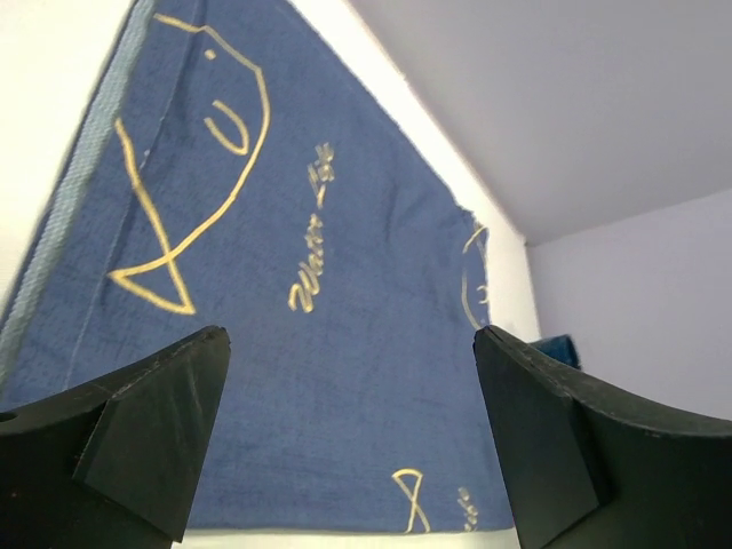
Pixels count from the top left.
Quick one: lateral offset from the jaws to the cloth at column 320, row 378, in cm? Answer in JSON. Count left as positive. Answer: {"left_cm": 2.8}
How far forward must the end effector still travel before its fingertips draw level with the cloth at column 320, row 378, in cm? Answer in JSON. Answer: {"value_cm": 6.4}
